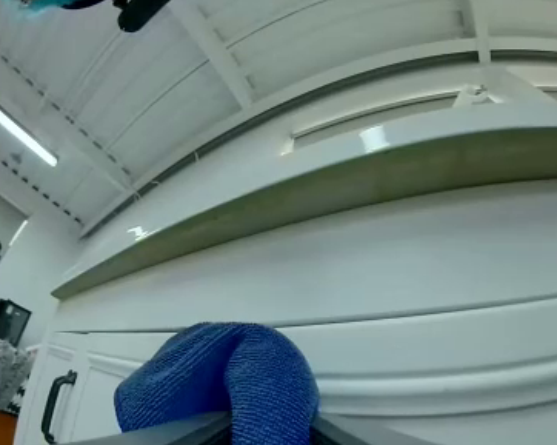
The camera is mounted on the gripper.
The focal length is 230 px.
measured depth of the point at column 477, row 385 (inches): 3
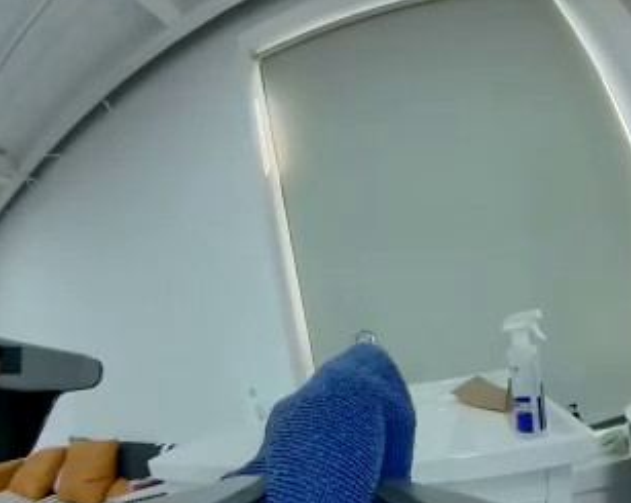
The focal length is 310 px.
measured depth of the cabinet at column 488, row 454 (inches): 16
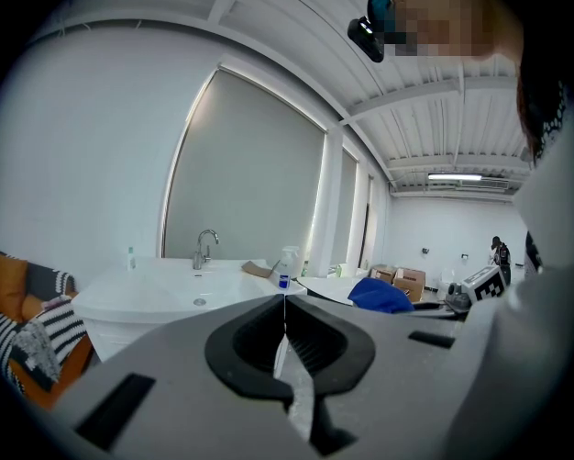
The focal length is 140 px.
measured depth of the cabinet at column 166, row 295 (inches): 16
